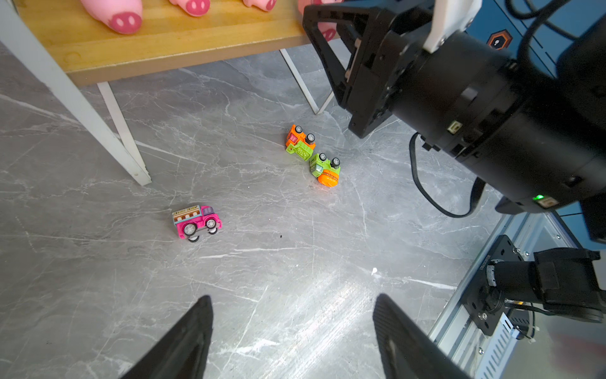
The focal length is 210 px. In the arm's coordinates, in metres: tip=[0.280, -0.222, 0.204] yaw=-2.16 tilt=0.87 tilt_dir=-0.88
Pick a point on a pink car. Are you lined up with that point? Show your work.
Pink car: pixel (199, 217)
Spot straight below the gripper: (243, 285)
Error right in the picture ≈ -0.059 m
Error up in the picture ≈ 0.070 m
Picture right, in the arm's axes = (cos(yaw), sin(yaw)) = (cos(-2.16), sin(-2.16)) = (-0.556, -0.831)
Picture up, in the arm's axes = (-sin(yaw), cos(yaw)) = (0.831, -0.556)
Move = error right × picture right + error up × picture up = -0.059 × (-0.556, -0.831) + 0.070 × (0.831, -0.556) = (0.091, 0.010) m
Target = tip + move = (0.280, -0.222) + (0.091, 0.010) = (0.371, -0.212) m
Length of the move = √(0.091² + 0.010²) = 0.092 m
Lined up (within 0.02 m)? 0.092 ≥ 0.02, so no
